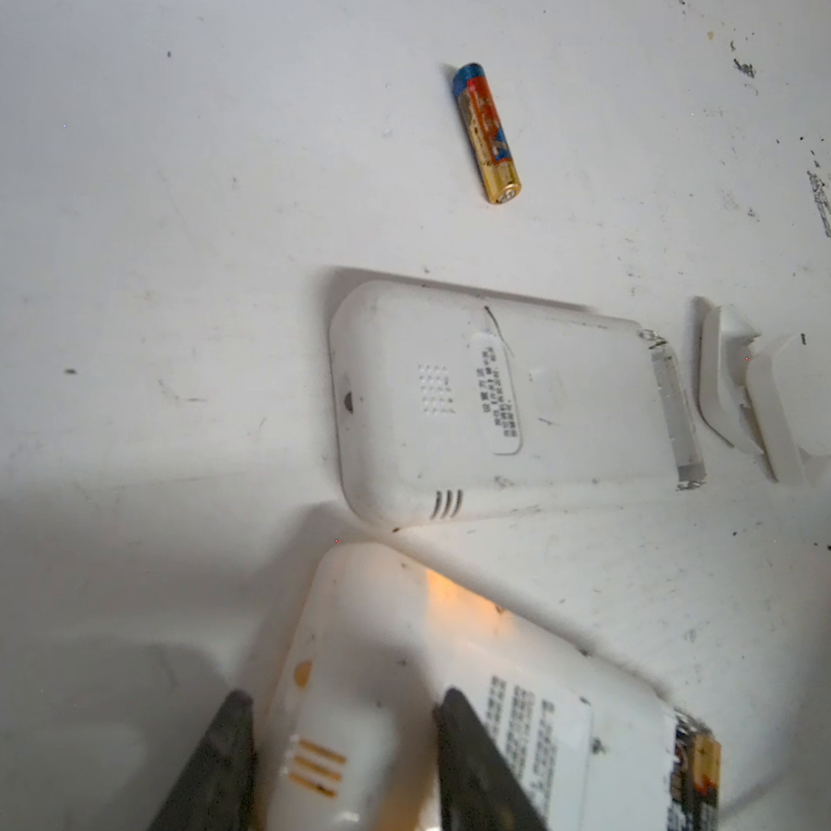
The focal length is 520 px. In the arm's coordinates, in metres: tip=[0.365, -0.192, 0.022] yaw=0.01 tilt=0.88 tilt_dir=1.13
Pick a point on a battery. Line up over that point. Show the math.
Battery: pixel (470, 85)
Spot straight below the gripper: (338, 717)
Error right in the image ≈ 0.048 m
Error up in the image ≈ 0.164 m
Image right, in the arm's axes = (cos(yaw), sin(yaw)) = (cos(0.01), sin(0.01)) = (1.000, 0.010)
Image up, in the arm's axes = (-sin(yaw), cos(yaw)) = (-0.010, 1.000)
Move = error right × image right + error up × image up = 0.048 × (1.000, 0.010) + 0.164 × (-0.010, 1.000) = (0.046, 0.164) m
Target = tip + move = (0.365, -0.192) + (0.046, 0.164) = (0.411, -0.028) m
Distance to move = √(0.046² + 0.164²) = 0.170 m
Lined up before the move (within 0.02 m)? 0.170 ≥ 0.02, so no
